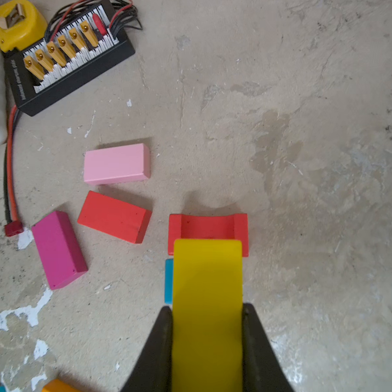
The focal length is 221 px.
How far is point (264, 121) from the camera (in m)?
0.207
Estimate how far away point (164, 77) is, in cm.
23.5
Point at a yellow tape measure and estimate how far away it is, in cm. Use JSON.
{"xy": [19, 23], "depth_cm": 25.4}
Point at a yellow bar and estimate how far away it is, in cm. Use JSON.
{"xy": [207, 288], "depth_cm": 9.0}
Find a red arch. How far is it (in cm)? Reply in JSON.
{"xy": [207, 227], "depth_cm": 18.3}
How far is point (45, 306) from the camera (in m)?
0.204
